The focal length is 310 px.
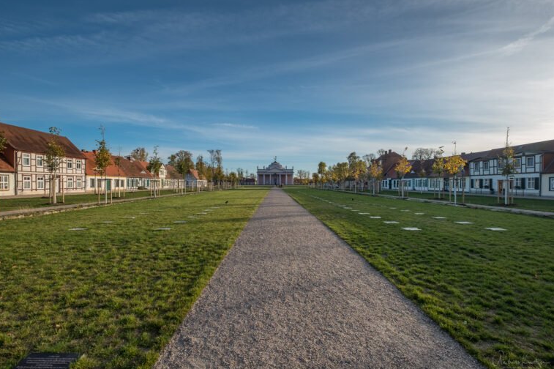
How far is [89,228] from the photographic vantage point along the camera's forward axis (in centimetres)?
1214

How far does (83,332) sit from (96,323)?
0.77ft

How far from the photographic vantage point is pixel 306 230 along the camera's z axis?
11.6 m

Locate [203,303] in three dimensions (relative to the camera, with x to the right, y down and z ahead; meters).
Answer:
(-1.08, 1.75, 4.55)

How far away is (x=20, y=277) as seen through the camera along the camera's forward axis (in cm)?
574

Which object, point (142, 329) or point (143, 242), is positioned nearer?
point (142, 329)

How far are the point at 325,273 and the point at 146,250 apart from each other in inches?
191

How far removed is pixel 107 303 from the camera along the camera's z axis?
14.7 ft

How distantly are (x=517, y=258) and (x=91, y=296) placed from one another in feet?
29.1

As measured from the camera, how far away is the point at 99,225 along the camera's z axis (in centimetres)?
1275

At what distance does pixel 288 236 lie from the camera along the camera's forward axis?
33.9 ft

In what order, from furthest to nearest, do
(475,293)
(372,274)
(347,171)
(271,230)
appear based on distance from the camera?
(347,171) → (271,230) → (372,274) → (475,293)

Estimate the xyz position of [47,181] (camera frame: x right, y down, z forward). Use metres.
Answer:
(-31.69, -0.33, 42.61)

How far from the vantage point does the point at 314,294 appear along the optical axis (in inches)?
195

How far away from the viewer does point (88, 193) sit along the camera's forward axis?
151 ft

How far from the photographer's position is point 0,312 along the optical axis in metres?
4.20

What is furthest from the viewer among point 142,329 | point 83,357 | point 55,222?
point 55,222

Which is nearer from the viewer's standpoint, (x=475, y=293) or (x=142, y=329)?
(x=142, y=329)

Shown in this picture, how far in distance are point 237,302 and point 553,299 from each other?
15.7 feet

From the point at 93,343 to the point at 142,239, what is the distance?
6601mm

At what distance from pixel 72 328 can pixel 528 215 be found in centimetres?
2104

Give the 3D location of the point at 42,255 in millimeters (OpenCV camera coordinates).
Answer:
(-5708, 1726, 7526)

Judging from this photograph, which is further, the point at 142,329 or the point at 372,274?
the point at 372,274
